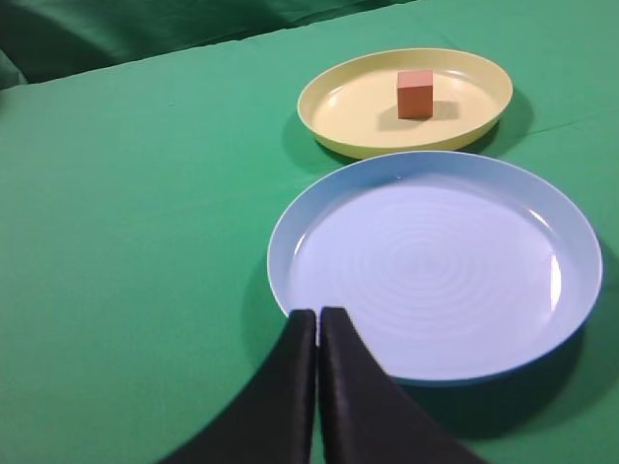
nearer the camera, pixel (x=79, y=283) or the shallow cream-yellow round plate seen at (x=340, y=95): Pixel (x=79, y=283).
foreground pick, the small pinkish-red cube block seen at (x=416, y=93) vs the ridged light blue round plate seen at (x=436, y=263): The ridged light blue round plate.
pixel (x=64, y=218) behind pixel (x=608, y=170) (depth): 6 centimeters.
